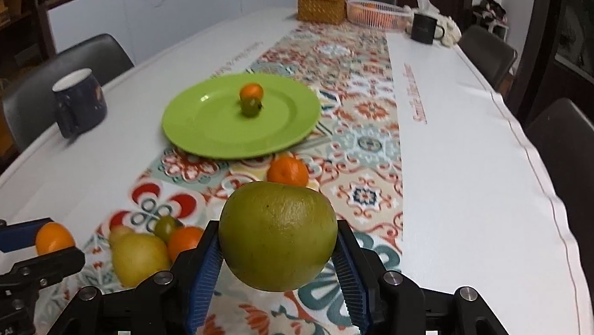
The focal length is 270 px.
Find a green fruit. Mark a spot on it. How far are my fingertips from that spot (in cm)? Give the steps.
Where the fingertips would meet: at (280, 228), depth: about 12.9 cm
Green fruit: at (277, 232), depth: about 8.9 cm
Ahead = object depth - fingertip depth = 8.9 - 12.9 = -4.0 cm
Right of the fingertips: about -0.1 cm
Down from the fingertips: about -1.0 cm
Distance = sqrt(ahead^2 + right^2 + down^2) = sqrt((-4.0)^2 + (-0.1)^2 + (-1.0)^2) = 4.1 cm
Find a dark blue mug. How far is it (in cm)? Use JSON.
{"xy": [80, 104], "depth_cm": 33.4}
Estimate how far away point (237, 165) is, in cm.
30.5
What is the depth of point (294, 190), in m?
0.099
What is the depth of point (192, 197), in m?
0.267
